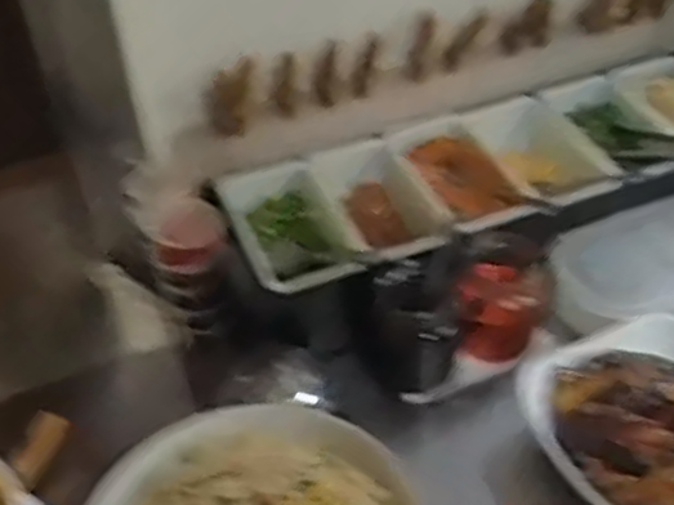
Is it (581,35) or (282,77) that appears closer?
(282,77)

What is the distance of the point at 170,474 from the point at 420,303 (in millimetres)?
210

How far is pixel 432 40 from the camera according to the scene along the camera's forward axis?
0.77 metres

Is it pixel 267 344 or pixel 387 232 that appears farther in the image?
pixel 387 232

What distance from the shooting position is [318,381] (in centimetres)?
67.4

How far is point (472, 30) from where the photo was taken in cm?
74.1

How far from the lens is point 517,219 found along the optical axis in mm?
704

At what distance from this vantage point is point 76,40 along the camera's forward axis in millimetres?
653

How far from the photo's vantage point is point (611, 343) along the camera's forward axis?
666 mm

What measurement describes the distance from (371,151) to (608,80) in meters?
0.23

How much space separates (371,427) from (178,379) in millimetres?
152

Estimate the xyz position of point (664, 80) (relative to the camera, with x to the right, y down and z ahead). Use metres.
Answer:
(0.296, -0.156, 0.825)

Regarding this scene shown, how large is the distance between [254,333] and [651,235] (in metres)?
0.32

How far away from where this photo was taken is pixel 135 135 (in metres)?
0.72

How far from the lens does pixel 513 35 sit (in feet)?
2.50

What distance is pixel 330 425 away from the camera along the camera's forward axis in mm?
608

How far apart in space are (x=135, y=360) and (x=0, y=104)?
1.25m

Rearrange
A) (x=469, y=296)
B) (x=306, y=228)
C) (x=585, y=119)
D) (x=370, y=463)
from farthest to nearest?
1. (x=585, y=119)
2. (x=306, y=228)
3. (x=469, y=296)
4. (x=370, y=463)

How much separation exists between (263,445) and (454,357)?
0.18 m

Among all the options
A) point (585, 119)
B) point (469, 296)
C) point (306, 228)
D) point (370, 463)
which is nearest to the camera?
point (370, 463)

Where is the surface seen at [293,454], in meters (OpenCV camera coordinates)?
(-0.028, 0.128, 0.592)

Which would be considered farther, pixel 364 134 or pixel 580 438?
pixel 364 134

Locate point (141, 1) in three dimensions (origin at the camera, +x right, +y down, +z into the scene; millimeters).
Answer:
(-187, -240, 896)
